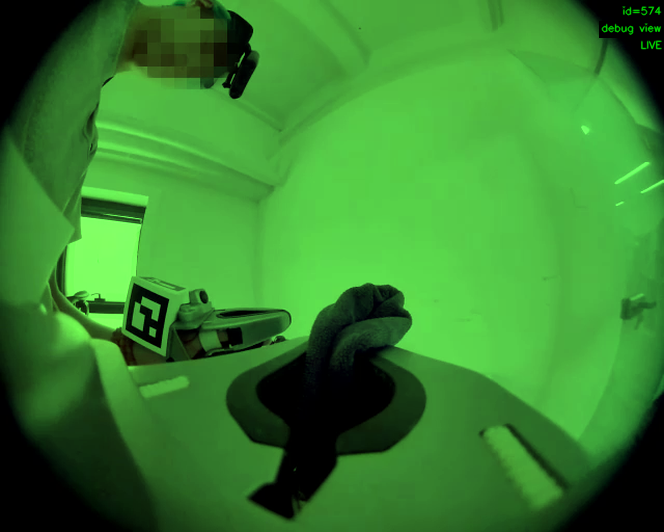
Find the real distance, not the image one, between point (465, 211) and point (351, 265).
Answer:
About 61.1 cm
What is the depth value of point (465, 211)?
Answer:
About 52.3 cm
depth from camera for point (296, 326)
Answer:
About 113.4 cm
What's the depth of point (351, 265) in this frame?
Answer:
About 86.6 cm
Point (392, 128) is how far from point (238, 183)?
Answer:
About 138.9 cm
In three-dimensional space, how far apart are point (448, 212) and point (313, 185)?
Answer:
About 90.7 cm
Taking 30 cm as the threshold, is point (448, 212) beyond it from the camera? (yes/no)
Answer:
Yes
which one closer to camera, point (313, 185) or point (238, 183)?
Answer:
Point (313, 185)
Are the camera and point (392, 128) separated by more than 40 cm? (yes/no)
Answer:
Yes
